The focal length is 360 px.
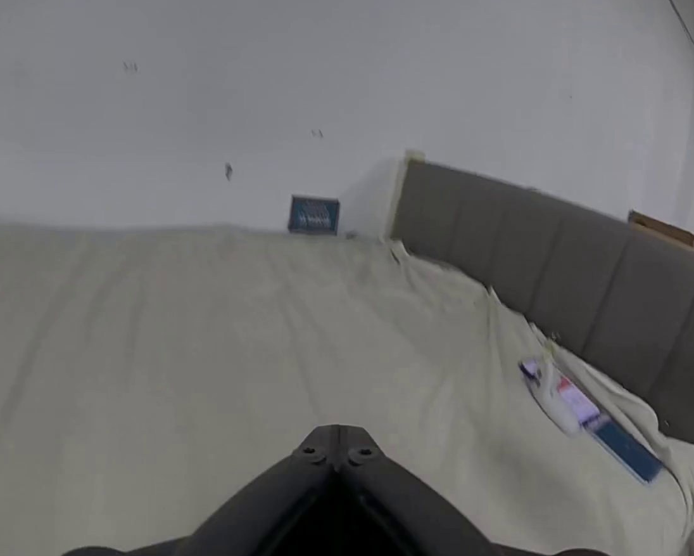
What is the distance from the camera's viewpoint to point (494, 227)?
84.2 centimetres

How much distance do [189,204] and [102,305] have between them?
0.593m

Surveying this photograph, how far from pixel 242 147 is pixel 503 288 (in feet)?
2.788

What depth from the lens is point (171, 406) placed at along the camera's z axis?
375 millimetres

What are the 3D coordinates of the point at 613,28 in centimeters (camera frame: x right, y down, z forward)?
(174.0, -160.0, 151.1)

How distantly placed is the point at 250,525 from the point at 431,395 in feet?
1.549

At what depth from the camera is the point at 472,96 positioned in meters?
1.307

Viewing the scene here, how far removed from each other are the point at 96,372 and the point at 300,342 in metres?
0.308

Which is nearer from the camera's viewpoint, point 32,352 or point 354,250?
point 32,352

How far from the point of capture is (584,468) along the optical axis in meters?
0.383

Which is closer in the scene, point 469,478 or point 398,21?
point 469,478

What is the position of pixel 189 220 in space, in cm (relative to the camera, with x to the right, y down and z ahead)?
(-49.7, -18.1, 105.0)

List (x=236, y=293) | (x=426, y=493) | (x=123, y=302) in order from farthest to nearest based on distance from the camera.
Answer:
(x=236, y=293)
(x=123, y=302)
(x=426, y=493)

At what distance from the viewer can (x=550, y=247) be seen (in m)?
0.696

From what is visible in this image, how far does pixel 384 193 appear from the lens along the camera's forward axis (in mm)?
1320

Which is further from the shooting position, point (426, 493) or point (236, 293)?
point (236, 293)

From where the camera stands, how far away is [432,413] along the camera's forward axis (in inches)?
18.10

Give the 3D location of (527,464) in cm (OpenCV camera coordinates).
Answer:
(23.6, 24.3, 39.0)

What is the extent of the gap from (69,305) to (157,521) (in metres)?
0.419

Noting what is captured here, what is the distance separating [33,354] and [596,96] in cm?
262.0

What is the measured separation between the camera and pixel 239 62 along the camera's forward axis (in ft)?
3.021

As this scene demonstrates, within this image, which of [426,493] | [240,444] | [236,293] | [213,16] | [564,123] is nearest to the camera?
[426,493]

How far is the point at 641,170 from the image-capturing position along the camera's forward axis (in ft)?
7.322
